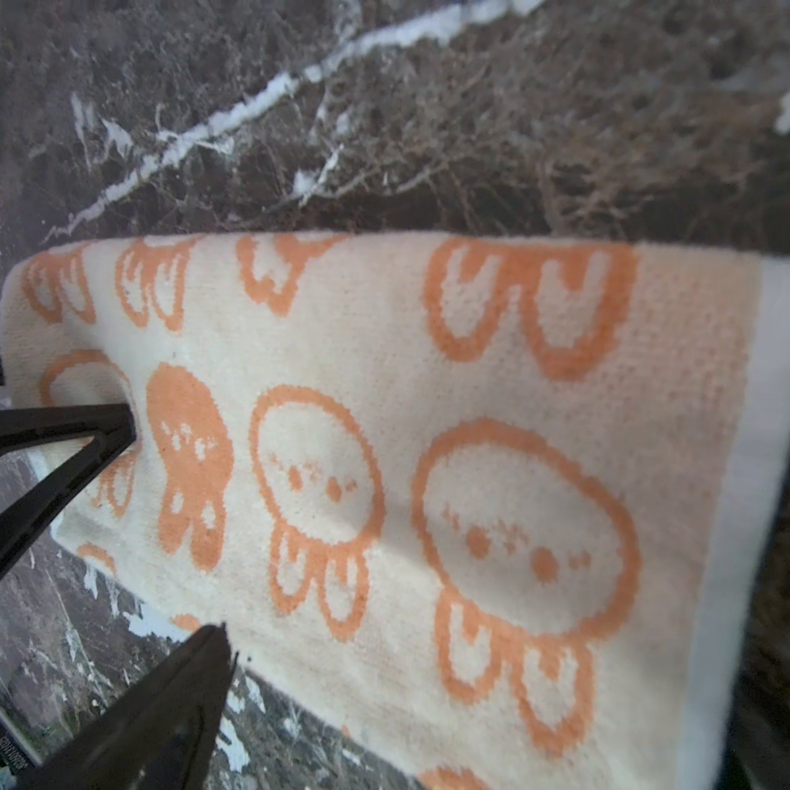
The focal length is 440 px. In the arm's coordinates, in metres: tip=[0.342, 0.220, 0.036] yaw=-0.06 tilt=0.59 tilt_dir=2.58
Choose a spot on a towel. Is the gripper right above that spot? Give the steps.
Towel: pixel (447, 475)
Going straight down, the gripper lands at: (464, 614)
Error right in the picture: about -0.005 m
Error up in the picture: about 0.031 m
Picture right, in the arm's axes = (cos(yaw), sin(yaw)) = (cos(-0.06), sin(-0.06)) = (0.998, -0.060)
Picture up, in the arm's axes = (-sin(yaw), cos(yaw)) = (0.060, 0.998)
Move = error right * picture right + error up * picture up = -0.005 * (0.998, -0.060) + 0.031 * (0.060, 0.998) = (-0.003, 0.031) m
Goal = tip + move = (0.342, 0.220) + (-0.003, 0.031) = (0.339, 0.251) m
Length of the move = sqrt((-0.003)^2 + 0.031^2) = 0.031 m
Lined up (within 0.02 m)? 0.031 >= 0.02, so no
